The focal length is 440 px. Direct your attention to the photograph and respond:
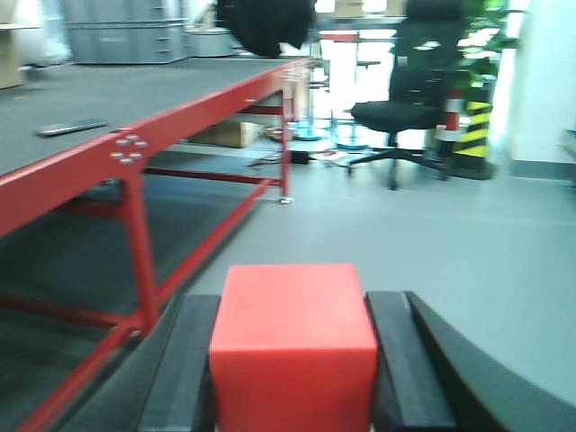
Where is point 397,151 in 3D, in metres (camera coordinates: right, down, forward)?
(0.710, -0.315, 2.877)

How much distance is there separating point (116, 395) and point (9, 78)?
174.4 centimetres

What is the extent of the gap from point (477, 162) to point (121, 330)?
7.690 feet

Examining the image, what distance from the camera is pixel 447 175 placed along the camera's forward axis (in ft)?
9.213

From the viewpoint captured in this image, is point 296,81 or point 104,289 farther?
point 296,81

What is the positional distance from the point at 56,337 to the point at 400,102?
236.4 centimetres

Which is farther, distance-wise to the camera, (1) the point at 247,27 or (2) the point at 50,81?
(1) the point at 247,27

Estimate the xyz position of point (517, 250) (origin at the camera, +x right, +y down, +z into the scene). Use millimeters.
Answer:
(1044, 230, 2026)

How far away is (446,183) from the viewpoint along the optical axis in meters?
2.772

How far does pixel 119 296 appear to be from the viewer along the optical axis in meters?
1.799

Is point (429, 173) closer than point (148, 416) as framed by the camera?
No

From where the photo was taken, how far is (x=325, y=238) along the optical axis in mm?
2195

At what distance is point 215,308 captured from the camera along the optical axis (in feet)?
0.333

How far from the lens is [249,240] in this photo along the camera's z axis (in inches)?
87.09

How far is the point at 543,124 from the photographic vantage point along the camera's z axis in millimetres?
2678

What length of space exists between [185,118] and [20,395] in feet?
3.182

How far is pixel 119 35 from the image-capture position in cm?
229.2

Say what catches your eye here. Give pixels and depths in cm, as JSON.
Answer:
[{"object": "magnetic block", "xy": [293, 361], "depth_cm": 8.8}, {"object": "flat dark phone-like slab", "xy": [72, 127], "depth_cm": 112.4}, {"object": "black office chair", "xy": [405, 107], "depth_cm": 272.9}]
